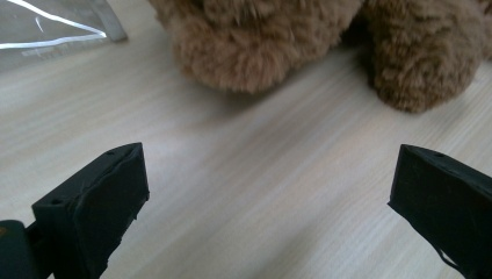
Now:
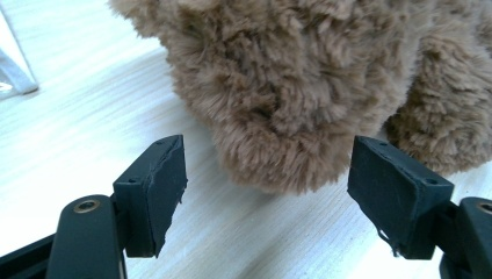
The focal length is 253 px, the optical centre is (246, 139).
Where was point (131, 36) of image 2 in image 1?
out of view
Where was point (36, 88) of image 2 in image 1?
[126, 37]
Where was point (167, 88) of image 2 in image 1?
hidden
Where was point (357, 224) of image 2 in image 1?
hidden
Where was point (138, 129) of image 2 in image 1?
hidden
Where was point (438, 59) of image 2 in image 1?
out of view
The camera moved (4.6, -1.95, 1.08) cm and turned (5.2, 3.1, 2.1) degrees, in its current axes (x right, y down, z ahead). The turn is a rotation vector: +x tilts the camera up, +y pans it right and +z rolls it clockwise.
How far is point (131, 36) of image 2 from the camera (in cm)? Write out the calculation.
Match in image 1: out of view, so can't triangulate
Depth by eye ≈ 22.4 cm
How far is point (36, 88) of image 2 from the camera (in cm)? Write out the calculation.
Match in image 1: (126, 37)
Lens distortion: small
Without the rotation = (126, 37) rotated by (-5.2, -3.1, -2.1) degrees = (110, 65)
Parallax in x = 110 − 36 = 74 px
Pixels from centre = 110 − 246 = -136 px
Depth = (focal length × move right − pixels from centre × move ahead) ÷ parallax = (253 × 4.6 − (-136) × 1.08) ÷ 74 = (1163.8 − (-146.88)) ÷ 74 = 1310.68 ÷ 74 = 17.7 cm
